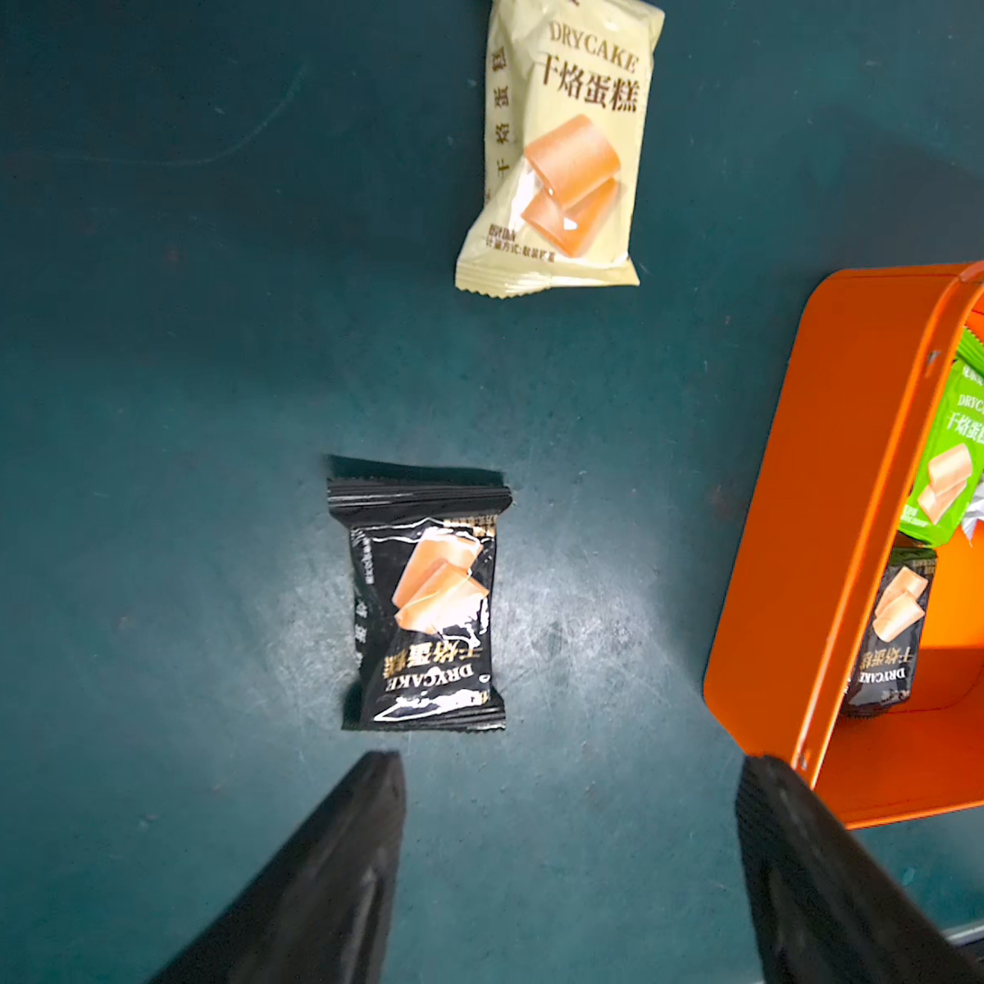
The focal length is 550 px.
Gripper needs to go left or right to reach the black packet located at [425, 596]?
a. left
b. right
a
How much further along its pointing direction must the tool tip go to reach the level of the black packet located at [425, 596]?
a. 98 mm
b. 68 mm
b
